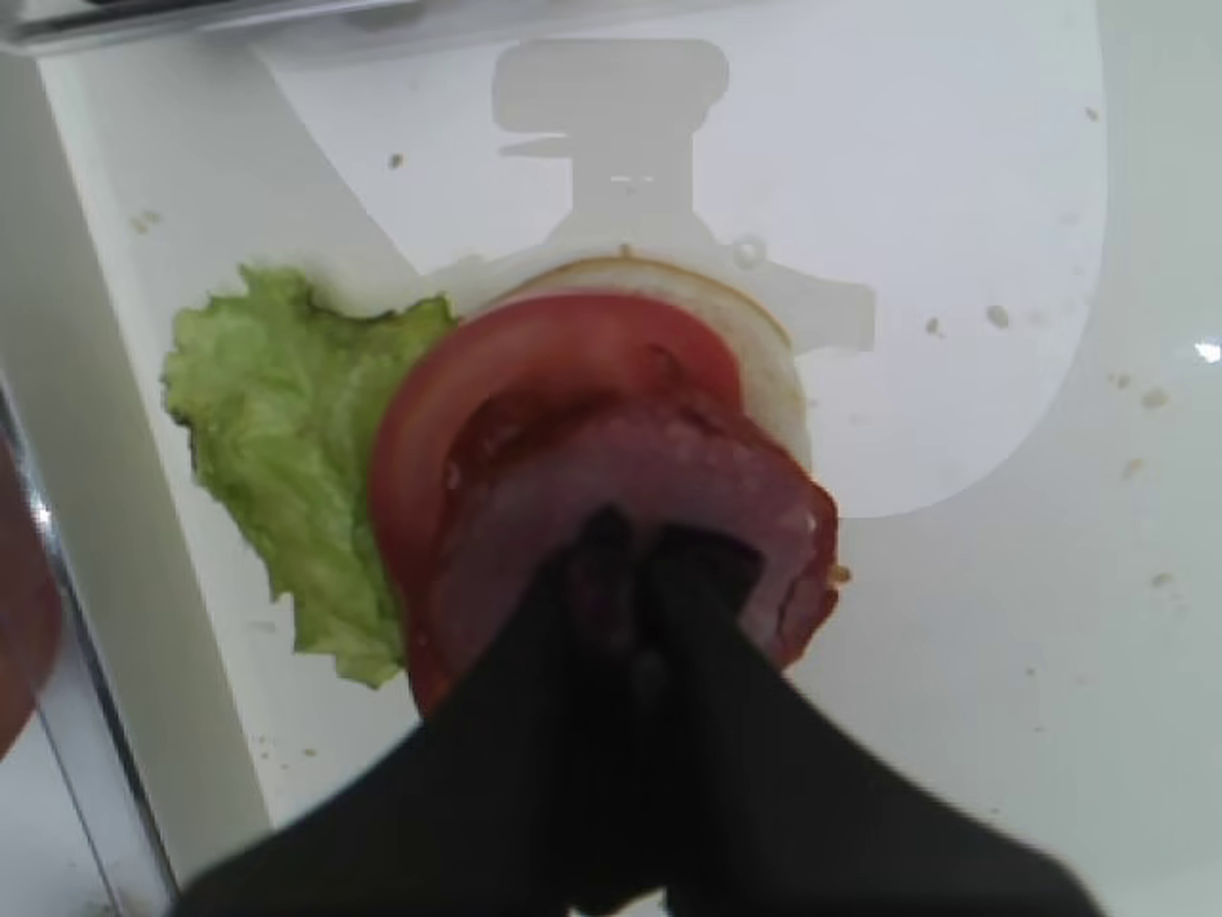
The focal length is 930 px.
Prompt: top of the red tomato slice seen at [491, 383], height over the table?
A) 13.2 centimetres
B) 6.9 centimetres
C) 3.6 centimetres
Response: C)

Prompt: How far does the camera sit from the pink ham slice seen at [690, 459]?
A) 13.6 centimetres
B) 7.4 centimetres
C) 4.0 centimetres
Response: A)

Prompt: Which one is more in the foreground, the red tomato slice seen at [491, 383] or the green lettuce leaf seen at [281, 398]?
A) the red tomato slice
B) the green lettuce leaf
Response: A)

